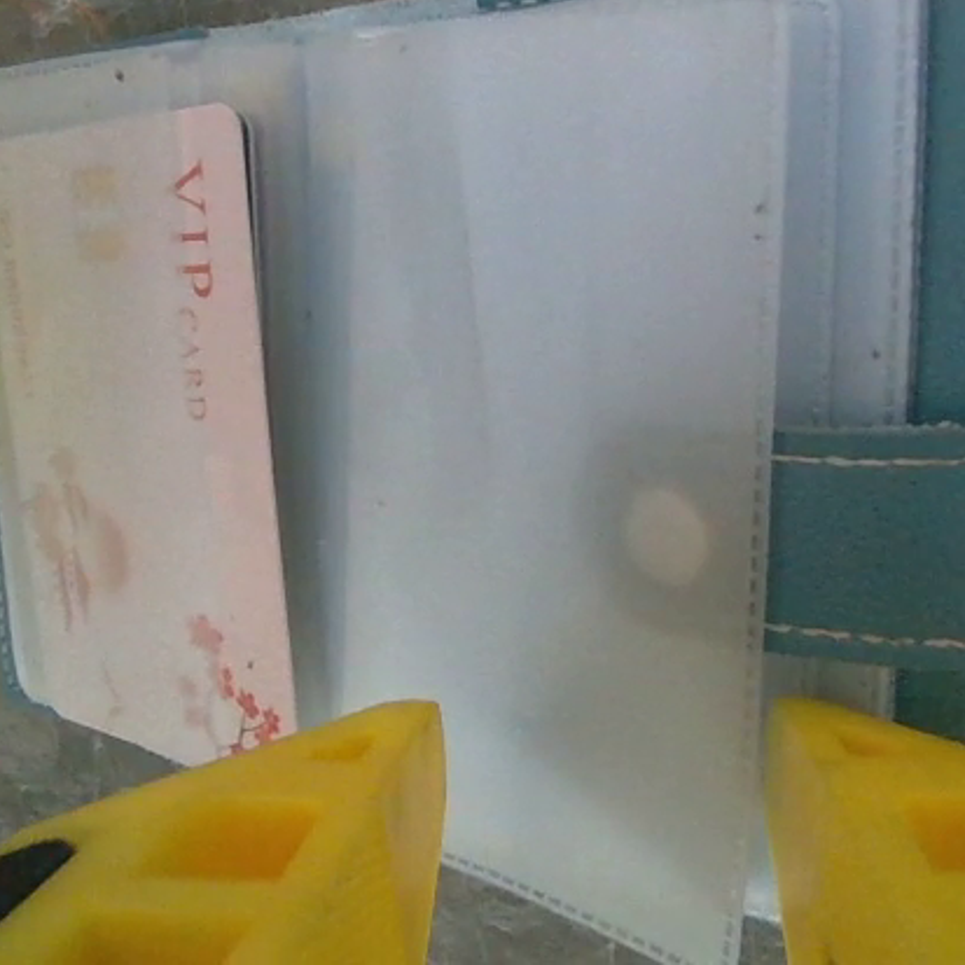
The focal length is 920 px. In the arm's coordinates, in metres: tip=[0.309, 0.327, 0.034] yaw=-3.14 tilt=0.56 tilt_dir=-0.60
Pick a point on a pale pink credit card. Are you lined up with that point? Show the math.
Pale pink credit card: pixel (115, 300)
Spot straight below the gripper: (622, 721)
Gap right in the image ~ -0.070 m
Gap up in the image ~ 0.043 m
Image right, in the arm's axes = (cos(yaw), sin(yaw)) = (cos(-3.14), sin(-3.14)) = (-1.000, -0.002)
Image up, in the arm's axes = (-sin(yaw), cos(yaw)) = (0.002, -1.000)
Move = gap right * image right + gap up * image up = -0.070 * (-1.000, -0.002) + 0.043 * (0.002, -1.000) = (0.070, -0.043) m
Target = tip + move = (0.309, 0.327) + (0.070, -0.043) = (0.379, 0.284) m
Distance to move = sqrt(0.070**2 + (-0.043)**2) = 0.082 m
Lined up (within 0.02 m)? 0.082 >= 0.02, so no
